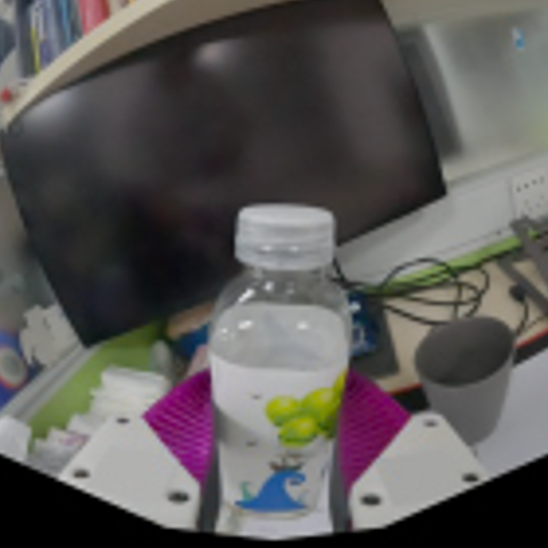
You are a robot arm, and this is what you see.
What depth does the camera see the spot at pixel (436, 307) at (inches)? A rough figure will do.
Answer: The depth is 19in.
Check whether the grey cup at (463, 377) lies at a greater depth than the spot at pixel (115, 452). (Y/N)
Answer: Y
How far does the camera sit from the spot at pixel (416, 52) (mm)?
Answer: I'd estimate 409mm.
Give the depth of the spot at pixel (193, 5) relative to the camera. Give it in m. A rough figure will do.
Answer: It's 0.26m away.
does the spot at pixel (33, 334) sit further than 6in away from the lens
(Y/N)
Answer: Y
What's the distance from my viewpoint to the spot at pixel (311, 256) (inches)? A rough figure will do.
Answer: It's about 4in away.
